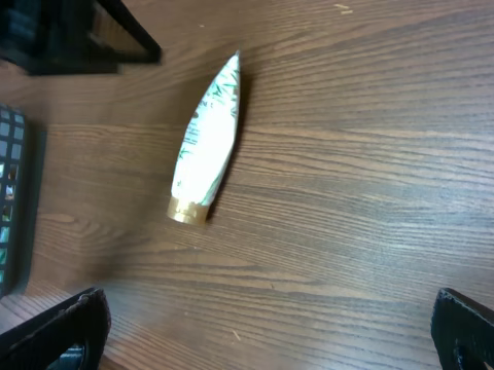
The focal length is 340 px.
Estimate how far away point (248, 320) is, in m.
0.379
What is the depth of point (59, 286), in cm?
55.4
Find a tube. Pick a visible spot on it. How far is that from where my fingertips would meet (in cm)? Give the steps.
Where the fingertips would meet: at (268, 305), depth ≈ 9.5 cm
Tube: at (206, 148), depth ≈ 39.8 cm
Forward = object depth − fingertip depth = 39.8 − 9.5 = 30.3 cm
Right of the fingertips ≈ -7.4 cm
Down from the fingertips ≈ -7.6 cm
Straight-line distance = √(forward² + right² + down²) = √(30.3² + (-7.4)² + (-7.6)²) = 32.1 cm
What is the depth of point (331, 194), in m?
0.355
